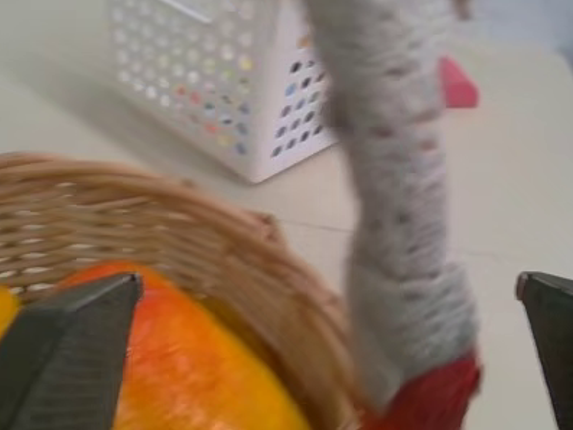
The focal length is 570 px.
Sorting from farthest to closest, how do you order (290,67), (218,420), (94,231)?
(290,67)
(94,231)
(218,420)

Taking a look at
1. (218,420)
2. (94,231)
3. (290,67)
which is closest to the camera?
(218,420)

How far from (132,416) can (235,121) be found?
214 mm

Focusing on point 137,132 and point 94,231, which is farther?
point 137,132

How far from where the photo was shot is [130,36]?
37.1 centimetres

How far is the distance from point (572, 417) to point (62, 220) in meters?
0.192

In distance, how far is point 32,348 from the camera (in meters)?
0.068

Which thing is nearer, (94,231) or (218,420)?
(218,420)

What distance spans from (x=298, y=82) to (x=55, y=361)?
10.92 inches

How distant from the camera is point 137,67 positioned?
38.6 cm

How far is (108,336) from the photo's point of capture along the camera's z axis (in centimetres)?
8.7

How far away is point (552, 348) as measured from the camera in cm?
8.9

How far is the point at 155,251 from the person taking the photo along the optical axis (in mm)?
223

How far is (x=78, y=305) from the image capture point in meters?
0.078

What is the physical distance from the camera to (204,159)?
370 mm

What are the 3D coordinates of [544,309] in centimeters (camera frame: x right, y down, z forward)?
(4.3, 1.6, 9.2)

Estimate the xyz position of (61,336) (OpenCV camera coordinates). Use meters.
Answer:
(-0.028, 0.015, 0.070)

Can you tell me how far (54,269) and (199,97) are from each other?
0.161 metres

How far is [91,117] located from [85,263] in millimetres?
196

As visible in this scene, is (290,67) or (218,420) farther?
(290,67)

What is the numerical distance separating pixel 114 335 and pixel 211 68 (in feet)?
0.866

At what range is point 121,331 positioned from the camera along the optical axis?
0.311 ft

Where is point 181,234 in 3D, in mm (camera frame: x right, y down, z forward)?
(-40, 8, 217)
